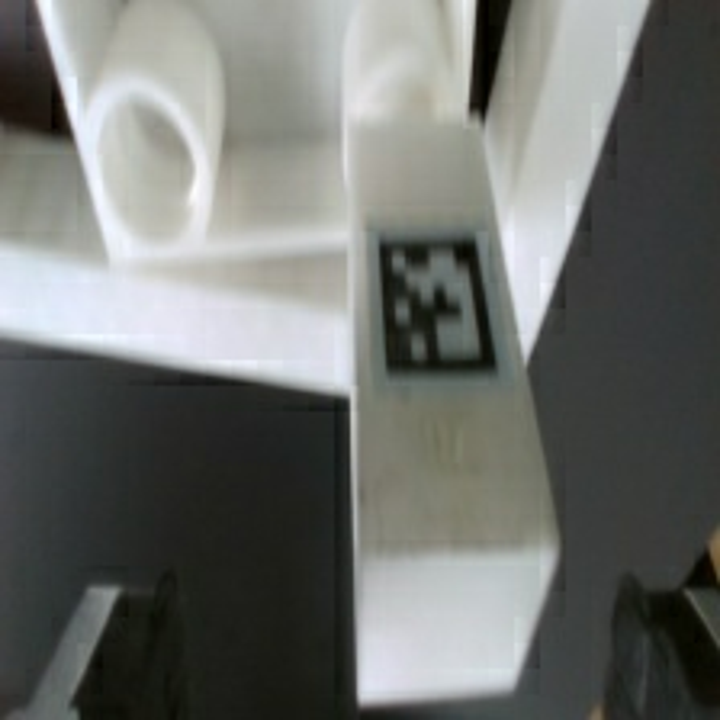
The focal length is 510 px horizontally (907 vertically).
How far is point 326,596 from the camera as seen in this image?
0.923 ft

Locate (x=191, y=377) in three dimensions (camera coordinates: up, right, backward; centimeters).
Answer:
(-0.5, -7.2, -21.1)

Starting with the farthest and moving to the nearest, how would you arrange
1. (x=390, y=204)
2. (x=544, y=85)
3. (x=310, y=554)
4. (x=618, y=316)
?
(x=310, y=554) → (x=618, y=316) → (x=544, y=85) → (x=390, y=204)

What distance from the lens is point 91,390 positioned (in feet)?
0.693

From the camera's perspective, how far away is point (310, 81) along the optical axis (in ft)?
0.517

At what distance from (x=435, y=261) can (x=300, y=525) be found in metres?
0.169

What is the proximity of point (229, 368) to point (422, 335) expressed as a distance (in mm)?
93

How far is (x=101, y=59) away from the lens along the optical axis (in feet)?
0.452

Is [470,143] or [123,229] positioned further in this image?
[123,229]

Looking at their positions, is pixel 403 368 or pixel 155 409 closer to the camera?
pixel 403 368

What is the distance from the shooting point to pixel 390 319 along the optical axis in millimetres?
97

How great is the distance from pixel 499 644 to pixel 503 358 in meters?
0.029

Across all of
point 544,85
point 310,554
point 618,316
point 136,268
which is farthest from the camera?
point 310,554

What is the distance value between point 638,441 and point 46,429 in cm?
26.6

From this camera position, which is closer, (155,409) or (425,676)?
(425,676)

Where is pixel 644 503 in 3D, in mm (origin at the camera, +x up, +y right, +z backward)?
(-43, 142, -259)

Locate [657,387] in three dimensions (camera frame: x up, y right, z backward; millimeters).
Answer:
(-8, 129, -225)

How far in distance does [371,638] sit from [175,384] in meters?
0.150

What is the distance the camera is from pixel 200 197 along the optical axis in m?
0.144

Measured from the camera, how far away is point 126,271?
153 mm

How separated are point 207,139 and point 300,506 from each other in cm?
13.3

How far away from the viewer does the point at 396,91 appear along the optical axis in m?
0.136

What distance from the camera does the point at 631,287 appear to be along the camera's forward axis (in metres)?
0.201
